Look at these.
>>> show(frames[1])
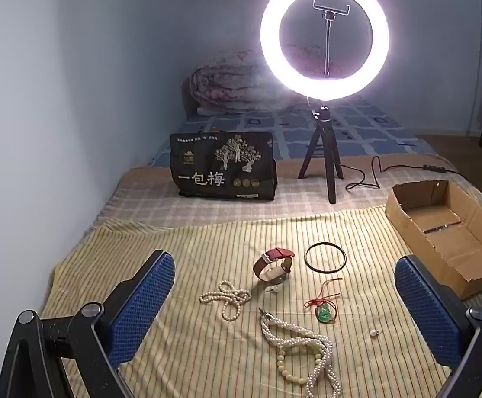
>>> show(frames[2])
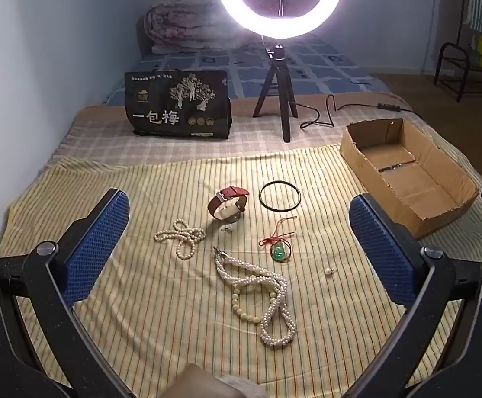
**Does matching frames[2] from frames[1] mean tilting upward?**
no

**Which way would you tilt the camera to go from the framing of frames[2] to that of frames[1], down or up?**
up

